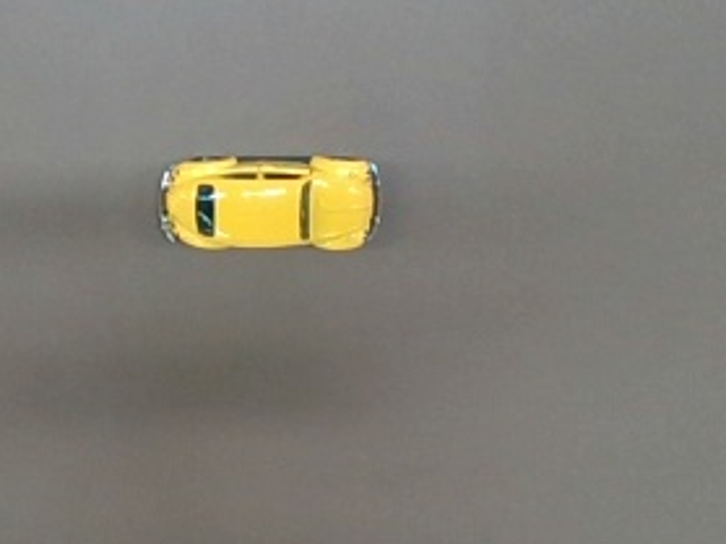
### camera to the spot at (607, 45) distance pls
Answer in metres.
Somewhere near 0.530 metres.

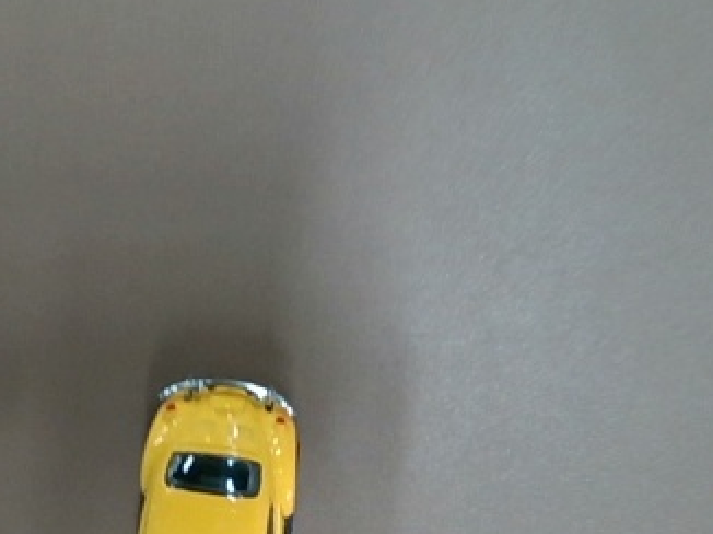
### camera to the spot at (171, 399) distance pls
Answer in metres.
Somewhere near 0.242 metres.

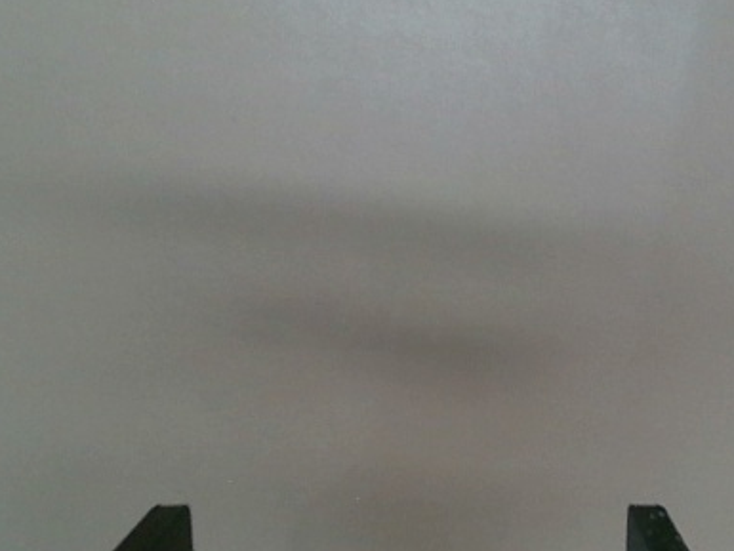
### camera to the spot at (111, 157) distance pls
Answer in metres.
Somewhere near 0.549 metres.

